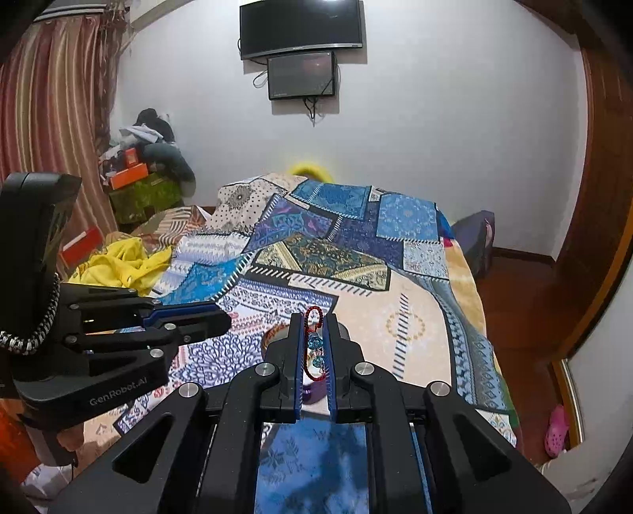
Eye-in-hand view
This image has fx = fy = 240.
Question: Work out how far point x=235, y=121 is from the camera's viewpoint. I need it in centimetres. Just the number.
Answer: 137.1

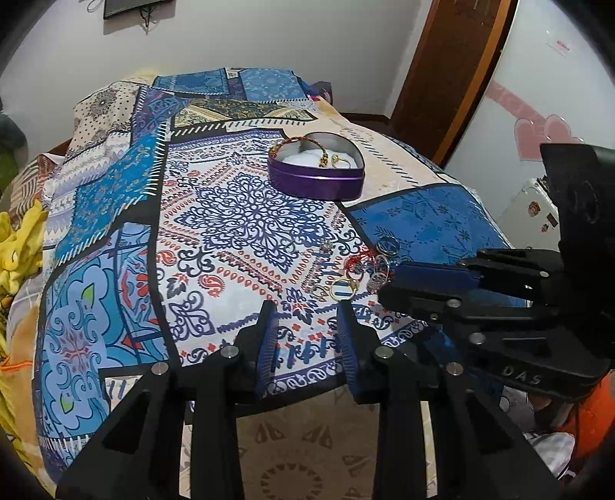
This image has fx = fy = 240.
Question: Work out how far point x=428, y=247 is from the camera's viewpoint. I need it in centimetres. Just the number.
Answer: 19.7

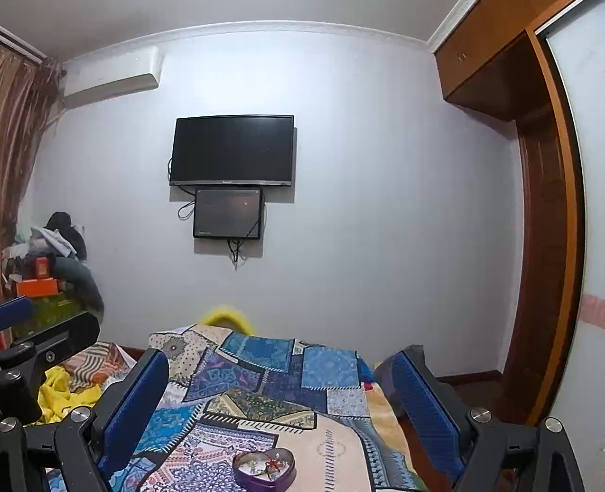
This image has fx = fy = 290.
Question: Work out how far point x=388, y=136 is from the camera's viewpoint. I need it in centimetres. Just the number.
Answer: 173.2

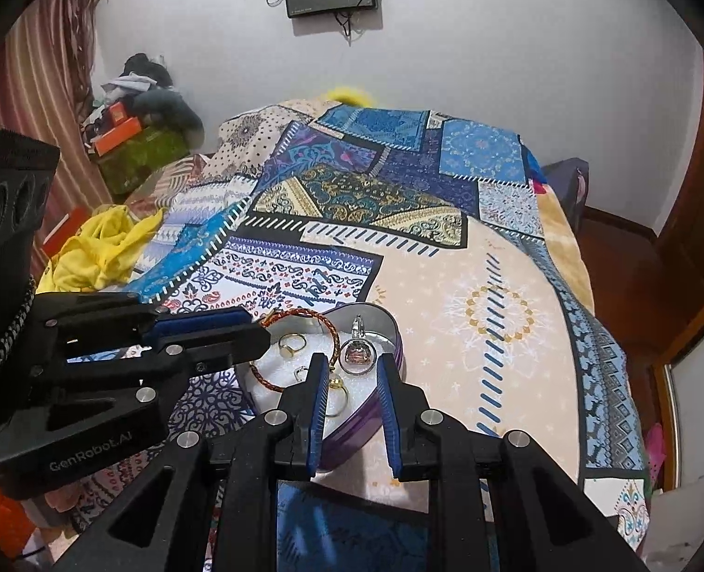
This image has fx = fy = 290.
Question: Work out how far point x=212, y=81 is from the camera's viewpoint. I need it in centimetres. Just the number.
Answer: 114.6

